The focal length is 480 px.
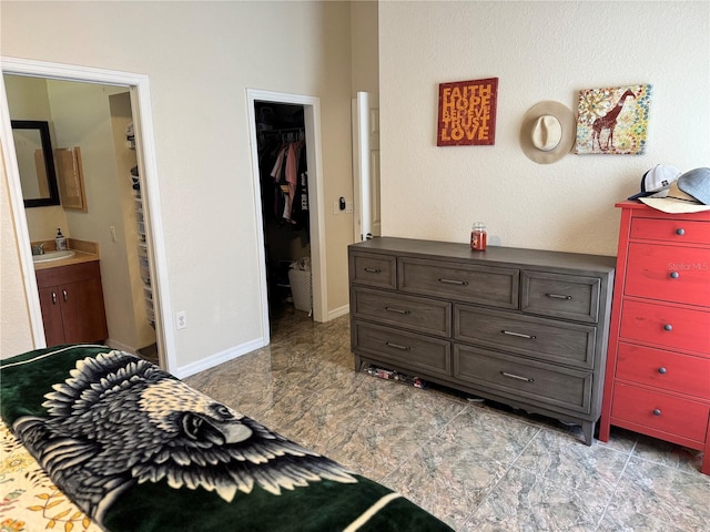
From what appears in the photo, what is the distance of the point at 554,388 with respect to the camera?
2.62 meters

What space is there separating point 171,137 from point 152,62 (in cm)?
47

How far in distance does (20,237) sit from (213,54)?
1761 mm

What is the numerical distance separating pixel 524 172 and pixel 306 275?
2.51 meters

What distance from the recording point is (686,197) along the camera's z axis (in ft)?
7.07

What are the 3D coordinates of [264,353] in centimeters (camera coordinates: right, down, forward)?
(-74, 71, 396)

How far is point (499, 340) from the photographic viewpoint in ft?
9.10

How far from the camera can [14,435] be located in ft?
4.34

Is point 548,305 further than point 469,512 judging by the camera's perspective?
Yes

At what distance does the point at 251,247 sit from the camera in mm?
3875

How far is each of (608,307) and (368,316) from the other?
1.51 m

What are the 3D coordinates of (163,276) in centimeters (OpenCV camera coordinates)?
(-131, 7, 331)

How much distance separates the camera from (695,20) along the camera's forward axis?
7.73 feet

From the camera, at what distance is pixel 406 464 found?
243 cm

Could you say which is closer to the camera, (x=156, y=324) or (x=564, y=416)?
(x=564, y=416)

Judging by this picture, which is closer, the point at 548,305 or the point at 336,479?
the point at 336,479

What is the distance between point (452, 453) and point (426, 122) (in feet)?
7.10

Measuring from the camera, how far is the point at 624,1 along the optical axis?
8.31 feet

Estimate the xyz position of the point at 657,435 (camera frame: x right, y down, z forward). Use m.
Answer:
(1.51, 0.84, 2.41)

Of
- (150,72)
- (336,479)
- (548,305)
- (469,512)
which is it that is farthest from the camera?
(150,72)

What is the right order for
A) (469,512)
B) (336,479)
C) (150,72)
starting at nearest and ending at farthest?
(336,479) < (469,512) < (150,72)

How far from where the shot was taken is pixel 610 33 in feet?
8.52

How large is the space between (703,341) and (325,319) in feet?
10.2
